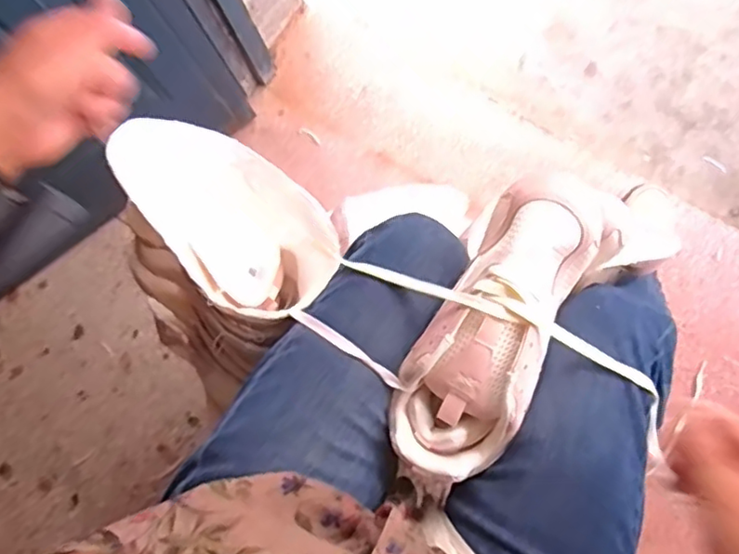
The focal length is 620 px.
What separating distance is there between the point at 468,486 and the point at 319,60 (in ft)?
2.741

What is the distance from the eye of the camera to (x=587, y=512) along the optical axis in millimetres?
417

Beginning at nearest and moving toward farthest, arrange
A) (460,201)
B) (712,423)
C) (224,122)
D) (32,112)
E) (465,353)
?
(712,423) → (32,112) → (465,353) → (460,201) → (224,122)

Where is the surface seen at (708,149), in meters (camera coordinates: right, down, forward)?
(0.549, -0.207, 0.967)

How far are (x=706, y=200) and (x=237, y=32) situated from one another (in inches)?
30.27

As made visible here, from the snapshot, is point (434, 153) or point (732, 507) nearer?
point (732, 507)

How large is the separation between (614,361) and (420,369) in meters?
0.148

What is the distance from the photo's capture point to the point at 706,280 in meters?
0.883

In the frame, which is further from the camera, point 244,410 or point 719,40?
point 719,40

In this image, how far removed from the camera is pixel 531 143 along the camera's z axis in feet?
3.235

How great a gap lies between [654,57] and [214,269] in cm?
86.4

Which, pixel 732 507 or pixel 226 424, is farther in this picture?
pixel 226 424

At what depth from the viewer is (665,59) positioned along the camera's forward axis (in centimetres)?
102.8

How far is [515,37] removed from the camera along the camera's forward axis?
1071 millimetres

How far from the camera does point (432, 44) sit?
3.536ft

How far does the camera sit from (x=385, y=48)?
108.5 centimetres

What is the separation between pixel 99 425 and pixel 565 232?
807mm

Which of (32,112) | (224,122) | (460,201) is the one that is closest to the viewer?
(32,112)

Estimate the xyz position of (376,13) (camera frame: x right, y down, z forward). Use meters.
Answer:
(0.013, -0.475, 1.118)

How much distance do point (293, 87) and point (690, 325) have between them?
748 mm

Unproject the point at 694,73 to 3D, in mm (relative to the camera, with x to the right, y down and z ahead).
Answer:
(551, -344, 1013)

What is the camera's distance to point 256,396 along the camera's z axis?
18.91 inches

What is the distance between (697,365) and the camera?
0.861 metres
